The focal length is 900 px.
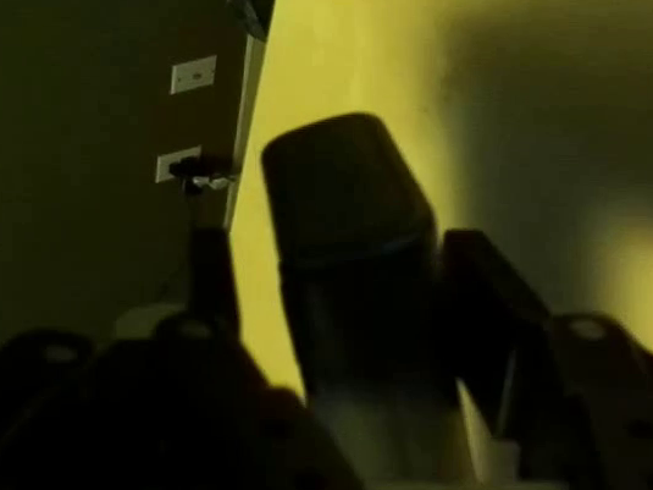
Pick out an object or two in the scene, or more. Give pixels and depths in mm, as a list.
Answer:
- remote control (355,290): 157 mm
- wall outlet (178,166): 1998 mm

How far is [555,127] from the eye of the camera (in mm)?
199

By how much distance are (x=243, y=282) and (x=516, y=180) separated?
12.3cm

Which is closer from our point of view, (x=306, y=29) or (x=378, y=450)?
(x=378, y=450)

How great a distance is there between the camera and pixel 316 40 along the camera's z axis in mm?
249

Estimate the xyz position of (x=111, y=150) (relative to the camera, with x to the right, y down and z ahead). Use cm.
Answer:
(-45.7, -20.0, 186.1)

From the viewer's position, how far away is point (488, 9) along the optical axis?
20.3cm

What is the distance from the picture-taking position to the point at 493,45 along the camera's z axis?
205 millimetres

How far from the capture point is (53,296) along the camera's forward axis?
1.967 m

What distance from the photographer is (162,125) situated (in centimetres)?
191.2

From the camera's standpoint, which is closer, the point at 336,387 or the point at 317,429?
the point at 317,429

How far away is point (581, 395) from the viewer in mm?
111

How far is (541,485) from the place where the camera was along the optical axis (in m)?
0.110

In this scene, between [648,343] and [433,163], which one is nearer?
[648,343]

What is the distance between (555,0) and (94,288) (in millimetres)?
1944

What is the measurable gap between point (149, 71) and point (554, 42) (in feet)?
5.584

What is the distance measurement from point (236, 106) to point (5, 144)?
1.817 feet

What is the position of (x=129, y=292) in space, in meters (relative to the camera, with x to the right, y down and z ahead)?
(-0.475, 0.117, 2.132)
